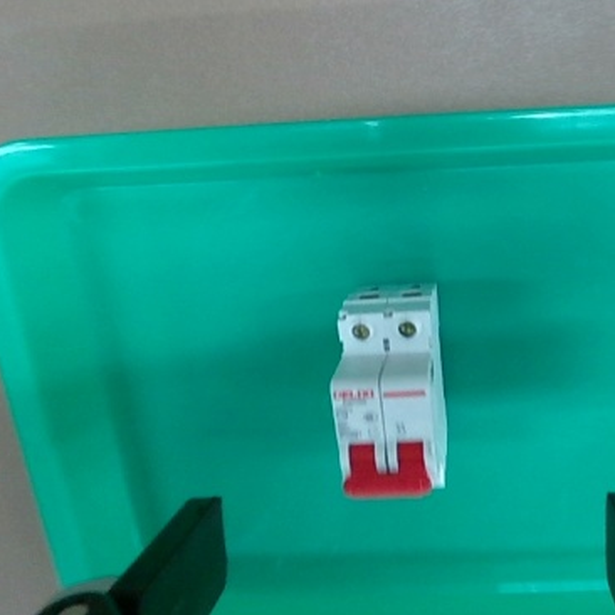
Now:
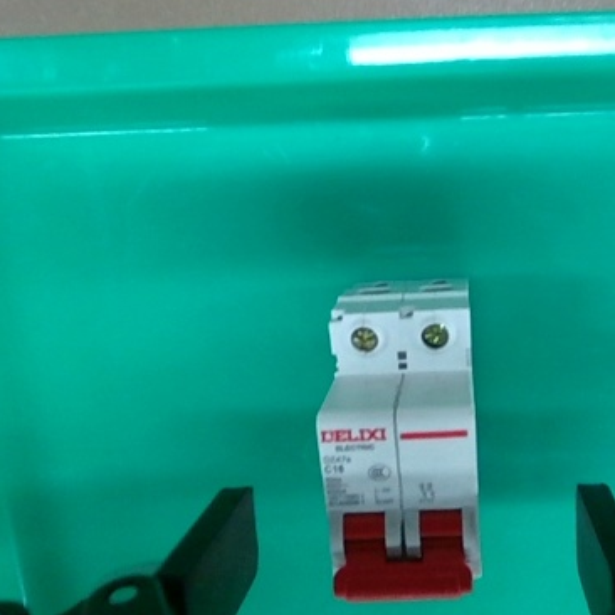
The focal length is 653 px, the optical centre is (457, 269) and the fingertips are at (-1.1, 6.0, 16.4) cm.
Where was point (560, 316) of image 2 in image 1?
[502, 306]
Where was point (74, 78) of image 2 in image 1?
[152, 158]
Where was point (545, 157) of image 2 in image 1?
[490, 197]
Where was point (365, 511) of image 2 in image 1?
[362, 442]
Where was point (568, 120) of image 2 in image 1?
[507, 171]
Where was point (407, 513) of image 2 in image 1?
[389, 443]
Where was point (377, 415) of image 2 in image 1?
[368, 382]
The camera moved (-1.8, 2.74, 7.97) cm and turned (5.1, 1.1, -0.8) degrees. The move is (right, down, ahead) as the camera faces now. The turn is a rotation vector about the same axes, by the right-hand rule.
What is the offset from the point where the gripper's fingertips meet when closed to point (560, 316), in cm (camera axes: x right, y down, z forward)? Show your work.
In image 1: (502, 306)
Lens distortion: small
Without the rotation = (502, 306) rotated by (-5.1, -1.1, 0.8) degrees = (489, 365)
Disparity in x = 489 - 560 = -71 px
Pixels from centre = 489 - 457 = 32 px
Depth = (focal length * move right - pixels from centre * move ahead) / disparity = (653 * (-1.8) - 32 * 7.97) / (-71) = (-1175.4 - 255.04) / (-71) = -1430.44 / (-71) = 20.1 cm
Right of the camera = (x - centre x) * depth / focal length = (560 - 457) * 20.1 / 653 = 3.2 cm
Down from the camera = (y - centre y) * depth / focal length = (316 - 269) * 20.1 / 653 = 1.4 cm
Offset = (right, down, depth) - fingertips = (3.2, 1.4, 20.1) - (-1.1, 6.0, 16.4) = (4.3, -4.6, 3.7) cm
Would the fingertips close on that exact spot? no
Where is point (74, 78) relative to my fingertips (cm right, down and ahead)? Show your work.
In image 1: (152, 158)
Lens distortion: small
Without the rotation = (152, 158) rotated by (-5.1, -1.1, 0.8) degrees = (141, 212)
Disparity in y = 212 - 78 = 134 px
Pixels from centre = 212 - 269 = -57 px
Depth = (focal length * move down - pixels from centre * move ahead) / disparity = (653 * 2.74 - (-57) * 7.97) / 134 = (1789.22 - (-454.29)) / 134 = 2243.51 / 134 = 16.7 cm
Right of the camera ~ -9.9 cm
Down from the camera ~ -5.0 cm
Offset = (right, down, depth) - fingertips = (-9.9, -5.0, 16.7) - (-1.1, 6.0, 16.4) = (-8.8, -11.0, 0.3) cm
Would the fingertips close on that exact spot? no
